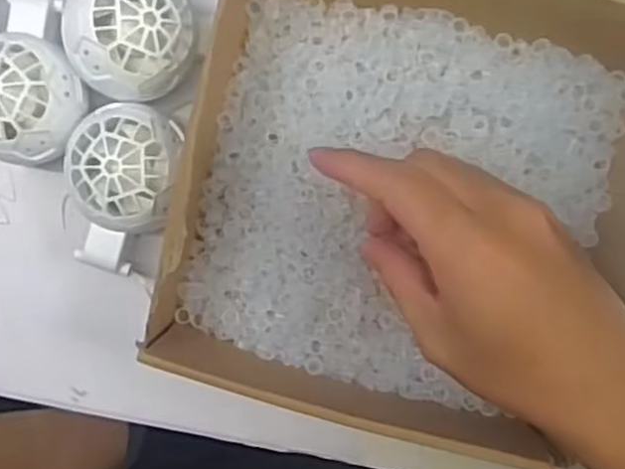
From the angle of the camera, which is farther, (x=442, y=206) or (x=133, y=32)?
(x=133, y=32)

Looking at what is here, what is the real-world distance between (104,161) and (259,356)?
0.123 m

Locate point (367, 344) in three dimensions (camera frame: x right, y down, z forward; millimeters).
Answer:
(28, 57, 390)

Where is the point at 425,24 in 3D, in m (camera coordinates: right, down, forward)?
(0.055, -0.103, 0.382)

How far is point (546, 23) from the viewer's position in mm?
384

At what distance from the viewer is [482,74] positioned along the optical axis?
1.256 feet

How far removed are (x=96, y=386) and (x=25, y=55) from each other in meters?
0.176

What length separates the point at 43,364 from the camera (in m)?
0.406

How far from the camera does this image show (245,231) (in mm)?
385

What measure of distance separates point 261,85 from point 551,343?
19.1cm

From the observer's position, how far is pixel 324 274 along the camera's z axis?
1.276 ft

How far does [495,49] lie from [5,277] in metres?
0.284

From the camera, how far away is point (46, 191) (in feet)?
1.339

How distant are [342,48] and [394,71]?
2.9cm

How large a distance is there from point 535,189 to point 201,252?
0.171 m

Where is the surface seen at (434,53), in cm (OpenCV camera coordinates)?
(6.0, -8.9, 38.3)

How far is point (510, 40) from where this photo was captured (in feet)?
1.260

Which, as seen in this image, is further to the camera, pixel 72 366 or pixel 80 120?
pixel 72 366

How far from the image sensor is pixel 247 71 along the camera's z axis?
39.0 cm

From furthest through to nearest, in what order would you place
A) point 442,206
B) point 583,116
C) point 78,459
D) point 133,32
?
point 78,459
point 583,116
point 133,32
point 442,206

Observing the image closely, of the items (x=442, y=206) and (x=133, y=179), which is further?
(x=133, y=179)

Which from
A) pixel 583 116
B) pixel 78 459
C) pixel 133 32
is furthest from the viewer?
pixel 78 459

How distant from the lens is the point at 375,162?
1.006 ft
